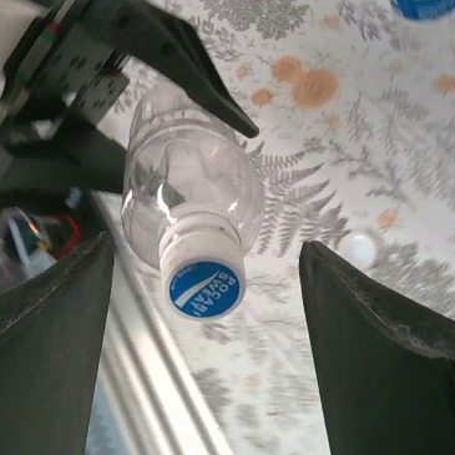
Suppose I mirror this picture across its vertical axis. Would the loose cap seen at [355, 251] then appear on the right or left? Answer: left
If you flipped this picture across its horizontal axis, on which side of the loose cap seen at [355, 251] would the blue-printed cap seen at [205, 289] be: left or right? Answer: left
